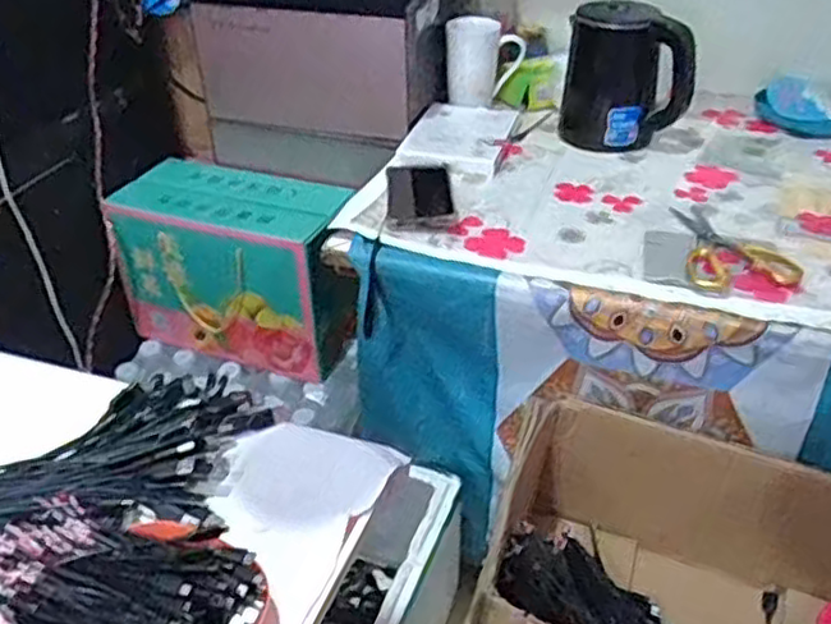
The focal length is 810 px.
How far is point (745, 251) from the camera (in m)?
0.873
